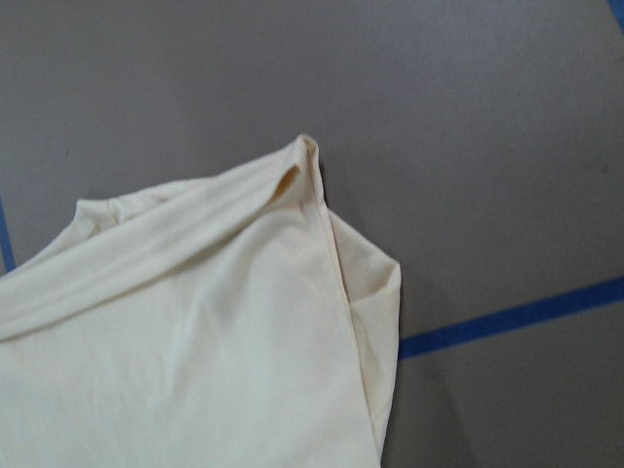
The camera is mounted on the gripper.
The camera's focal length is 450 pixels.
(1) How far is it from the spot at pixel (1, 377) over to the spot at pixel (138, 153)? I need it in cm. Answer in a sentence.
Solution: A straight line from the spot at pixel (1, 377) to the spot at pixel (138, 153) would be 18.9 centimeters long.
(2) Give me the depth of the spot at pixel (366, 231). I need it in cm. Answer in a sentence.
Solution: Along the camera's viewing axis, the spot at pixel (366, 231) is 23.5 centimeters out.
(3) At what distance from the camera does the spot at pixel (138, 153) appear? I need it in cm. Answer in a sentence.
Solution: The distance from the camera to the spot at pixel (138, 153) comes out to 28.5 centimeters.
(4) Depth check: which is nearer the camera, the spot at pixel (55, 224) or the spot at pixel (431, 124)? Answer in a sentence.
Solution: Of the spot at pixel (55, 224) and the spot at pixel (431, 124), the lower depth value goes to the spot at pixel (431, 124).
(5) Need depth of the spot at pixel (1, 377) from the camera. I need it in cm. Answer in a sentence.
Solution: The depth of the spot at pixel (1, 377) is 31.5 centimeters.
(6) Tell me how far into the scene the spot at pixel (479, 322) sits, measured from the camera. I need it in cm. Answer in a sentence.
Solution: Judging by eye, the spot at pixel (479, 322) is 21.4 centimeters from the camera.
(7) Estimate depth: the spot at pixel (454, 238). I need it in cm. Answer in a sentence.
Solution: The camera sees the spot at pixel (454, 238) at a depth of 22.0 centimeters.
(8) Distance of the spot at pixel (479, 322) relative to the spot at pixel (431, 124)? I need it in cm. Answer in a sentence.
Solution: A string stretched from the spot at pixel (431, 124) to the spot at pixel (479, 322) would measure 10.0 centimeters.
